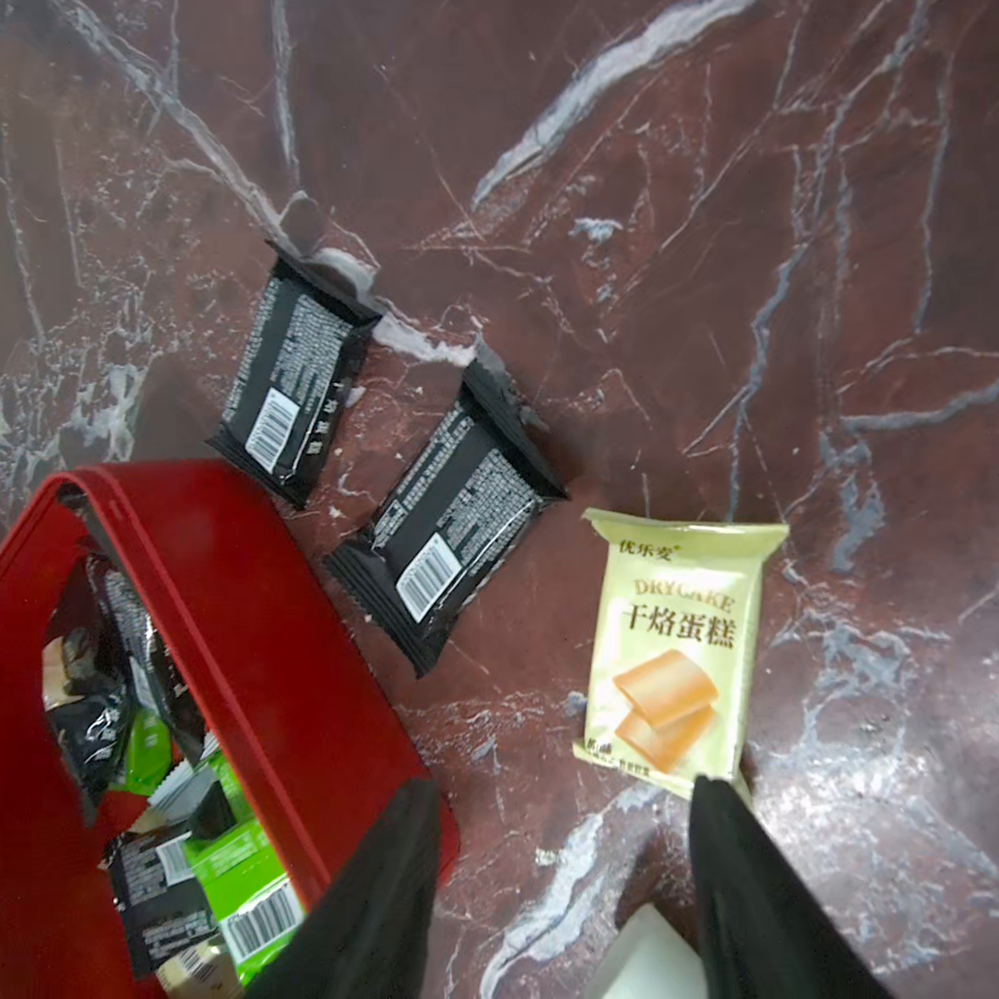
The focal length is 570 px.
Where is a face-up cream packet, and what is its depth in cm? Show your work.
Location: (678, 650)
Opposite edges: (663, 787), (686, 521)
Apparent span = √((686 − 663)² + (787 − 521)²) = 267 px
Actual span ≈ 7.1 cm
Depth = focal length × actual span ÷ apparent span = 570 × 7.1 ÷ 267 = 15.2 cm
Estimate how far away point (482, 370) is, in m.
0.185
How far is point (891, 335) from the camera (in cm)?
14.8
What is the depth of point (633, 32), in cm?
16.7
